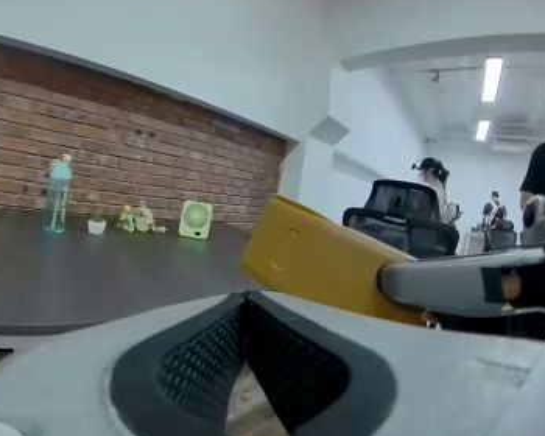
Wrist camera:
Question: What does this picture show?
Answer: It shows a view past dark gripper fingers of a yellow object with a smiley face, a dark tabletop against a brick wall, and people in a bright office-like room behind.

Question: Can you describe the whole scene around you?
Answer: A dark table stands by a brick wall, holding a teal bottle, a small potted plant, some little decorations and a pale green device with a round front. In front of my gripper is a yellow object with a smiley face, next to a grey and black mechanical part. On the right, there are black mesh office chairs and several people in a white room with ceiling lights.

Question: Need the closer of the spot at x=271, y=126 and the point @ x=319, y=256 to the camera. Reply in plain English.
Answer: The nearer one is the point @ x=319, y=256.

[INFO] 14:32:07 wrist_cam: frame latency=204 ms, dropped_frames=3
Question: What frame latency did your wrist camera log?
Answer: 204 ms

